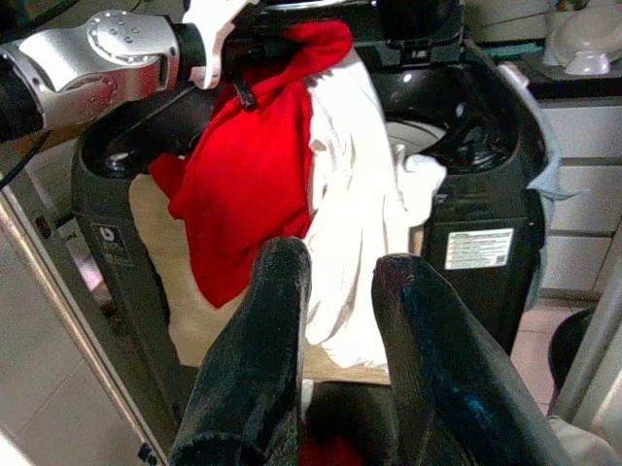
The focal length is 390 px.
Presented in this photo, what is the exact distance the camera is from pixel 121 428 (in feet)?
2.235

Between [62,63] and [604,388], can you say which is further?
[604,388]

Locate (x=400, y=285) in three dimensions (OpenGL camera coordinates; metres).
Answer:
(0.019, -0.012, -0.080)

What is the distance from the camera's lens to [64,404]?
562 mm

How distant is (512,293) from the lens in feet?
1.410

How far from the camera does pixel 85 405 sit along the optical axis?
602mm

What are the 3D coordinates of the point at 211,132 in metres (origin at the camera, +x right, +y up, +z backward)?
(-0.100, 0.098, -0.402)

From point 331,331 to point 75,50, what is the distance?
13.13 inches

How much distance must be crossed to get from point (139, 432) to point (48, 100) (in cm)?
65.6

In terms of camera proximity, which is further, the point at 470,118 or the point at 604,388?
the point at 470,118

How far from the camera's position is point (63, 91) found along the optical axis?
0.276m

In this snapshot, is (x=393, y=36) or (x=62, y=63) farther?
(x=393, y=36)

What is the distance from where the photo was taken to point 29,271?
50.3 centimetres

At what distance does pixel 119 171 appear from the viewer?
0.475 meters

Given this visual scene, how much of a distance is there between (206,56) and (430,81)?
17.68 inches

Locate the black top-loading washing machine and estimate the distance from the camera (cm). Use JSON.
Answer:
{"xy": [486, 127], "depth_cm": 44.2}

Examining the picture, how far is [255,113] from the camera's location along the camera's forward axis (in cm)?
39.3

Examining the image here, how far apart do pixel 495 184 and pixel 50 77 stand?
15.09 inches
